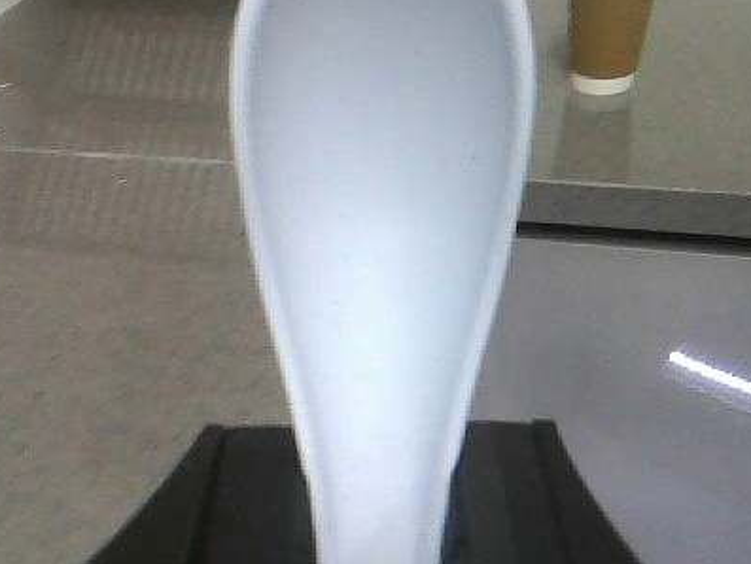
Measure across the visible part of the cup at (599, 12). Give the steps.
True size ≈ 7.0 cm
Endpoints: (570, 12), (649, 12)
Apparent size = 649 - 570 = 79 px
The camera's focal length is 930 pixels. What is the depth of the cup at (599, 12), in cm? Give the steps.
Distance = focal length * true size / apparent size = 930 * 7.0 / 79 = 82.4 cm
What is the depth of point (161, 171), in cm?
83.1
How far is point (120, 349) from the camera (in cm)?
62.6
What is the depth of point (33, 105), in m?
0.947
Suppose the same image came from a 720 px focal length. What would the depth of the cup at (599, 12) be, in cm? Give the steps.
Distance = focal length * true size / apparent size = 720 * 7.0 / 79 = 63.8 cm
